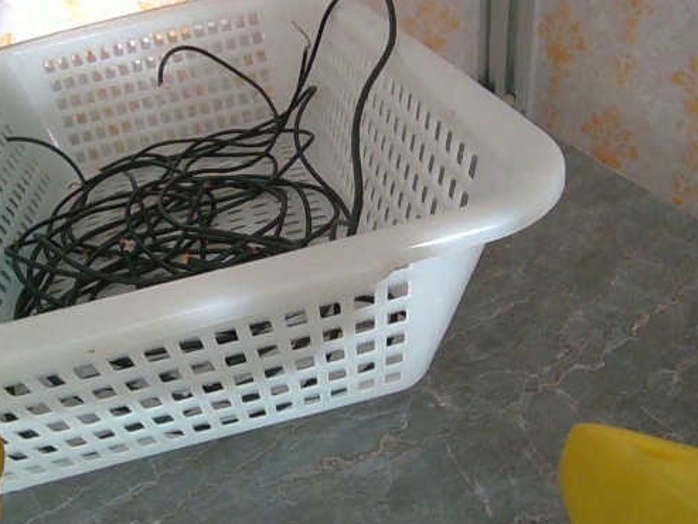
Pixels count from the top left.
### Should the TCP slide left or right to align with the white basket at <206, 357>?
left

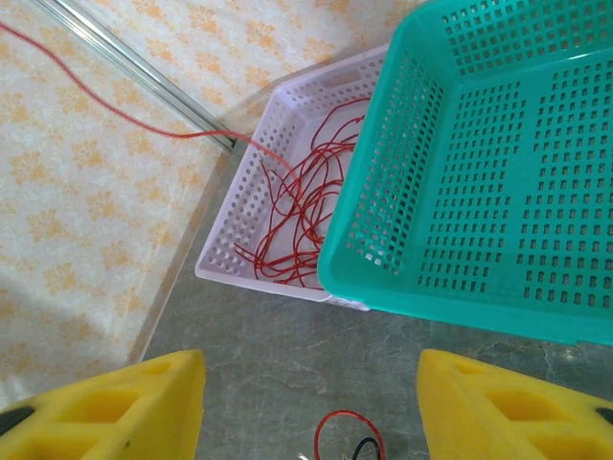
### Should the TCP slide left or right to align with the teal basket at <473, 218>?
right

